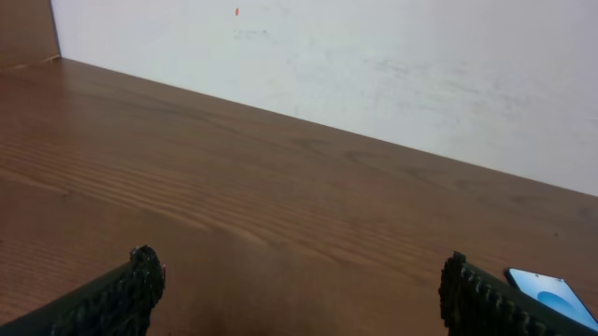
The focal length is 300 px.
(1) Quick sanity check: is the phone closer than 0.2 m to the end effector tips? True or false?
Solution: false
